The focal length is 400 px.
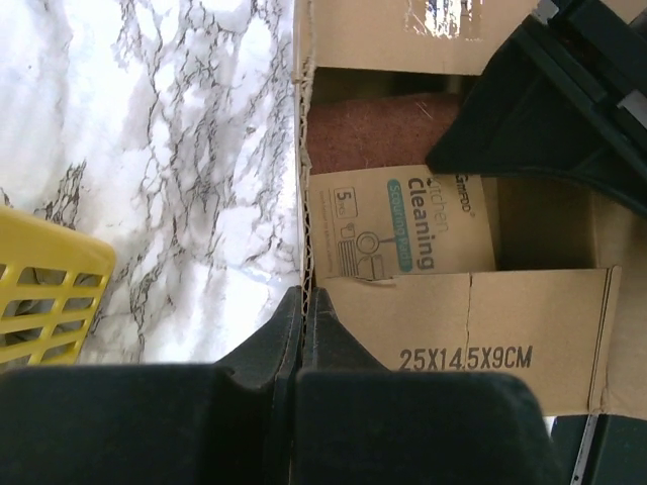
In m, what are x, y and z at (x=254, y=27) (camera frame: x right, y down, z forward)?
(-0.053, -0.162, 0.289)

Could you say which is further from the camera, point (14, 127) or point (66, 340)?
point (14, 127)

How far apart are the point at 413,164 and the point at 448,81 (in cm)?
5.3

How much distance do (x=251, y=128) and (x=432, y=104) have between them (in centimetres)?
12.9

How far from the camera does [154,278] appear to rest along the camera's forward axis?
273 millimetres

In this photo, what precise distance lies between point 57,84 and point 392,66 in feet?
0.789

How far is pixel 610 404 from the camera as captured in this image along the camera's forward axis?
0.190 meters

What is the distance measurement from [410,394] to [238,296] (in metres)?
0.254

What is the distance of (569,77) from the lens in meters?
0.146

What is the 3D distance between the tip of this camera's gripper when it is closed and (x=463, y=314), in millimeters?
77

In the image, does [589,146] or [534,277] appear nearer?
[589,146]

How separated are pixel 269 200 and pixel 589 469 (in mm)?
304

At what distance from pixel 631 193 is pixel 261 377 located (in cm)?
14.6

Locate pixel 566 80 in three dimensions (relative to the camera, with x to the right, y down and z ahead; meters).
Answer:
(0.090, -0.063, 0.147)

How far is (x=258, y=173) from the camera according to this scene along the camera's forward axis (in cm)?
28.2

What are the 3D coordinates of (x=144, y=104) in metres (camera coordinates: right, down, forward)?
(-0.130, -0.102, 0.281)

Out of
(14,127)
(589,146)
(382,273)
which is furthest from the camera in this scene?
(14,127)

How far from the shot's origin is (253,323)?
10.83 inches

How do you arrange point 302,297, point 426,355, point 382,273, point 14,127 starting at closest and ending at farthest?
point 302,297, point 426,355, point 382,273, point 14,127

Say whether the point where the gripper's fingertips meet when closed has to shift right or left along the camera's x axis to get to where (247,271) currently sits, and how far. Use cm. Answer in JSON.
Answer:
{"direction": "left", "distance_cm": 4.9}

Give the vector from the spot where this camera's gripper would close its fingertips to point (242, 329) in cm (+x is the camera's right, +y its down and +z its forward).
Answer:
(-5.2, 3.9, 12.5)

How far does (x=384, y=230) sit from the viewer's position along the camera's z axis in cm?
21.7

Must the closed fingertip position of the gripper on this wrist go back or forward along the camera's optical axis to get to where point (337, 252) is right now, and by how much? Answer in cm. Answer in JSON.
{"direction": "forward", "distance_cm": 6.7}

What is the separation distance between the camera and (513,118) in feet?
0.572

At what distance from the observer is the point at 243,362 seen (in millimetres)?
80

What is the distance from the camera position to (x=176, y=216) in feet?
0.908
